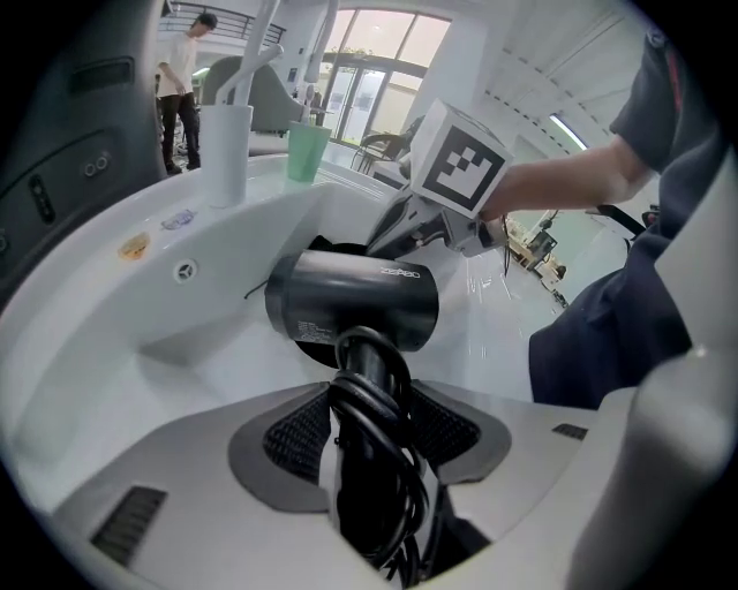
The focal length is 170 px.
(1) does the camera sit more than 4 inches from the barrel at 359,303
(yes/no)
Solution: yes
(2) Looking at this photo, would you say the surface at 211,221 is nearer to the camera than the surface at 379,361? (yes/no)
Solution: no
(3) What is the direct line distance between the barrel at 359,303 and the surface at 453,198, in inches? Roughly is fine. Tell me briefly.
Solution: The distance of the barrel at 359,303 from the surface at 453,198 is about 5 inches.
